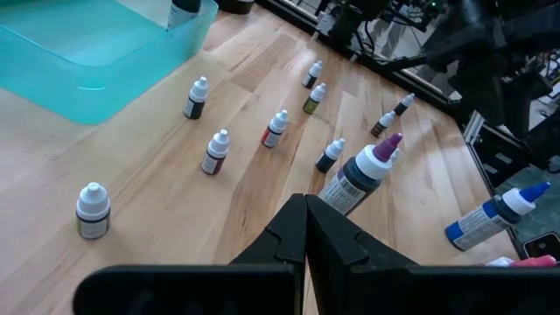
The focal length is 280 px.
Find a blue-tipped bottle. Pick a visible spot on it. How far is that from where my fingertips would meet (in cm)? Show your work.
Where the fingertips would meet: at (308, 210), depth ~ 11.0 cm
Blue-tipped bottle: at (500, 213), depth ~ 31.2 cm
Ahead = object depth - fingertip depth = 31.2 - 11.0 = 20.2 cm
Right of the fingertips ~ 23.3 cm
Down from the fingertips ~ 3.9 cm
Total distance = sqrt(ahead**2 + right**2 + down**2) = sqrt(20.2**2 + 23.3**2 + 3.9**2) = 31.1 cm
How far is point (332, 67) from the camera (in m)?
0.597
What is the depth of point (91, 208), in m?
0.169
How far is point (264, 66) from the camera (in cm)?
47.1
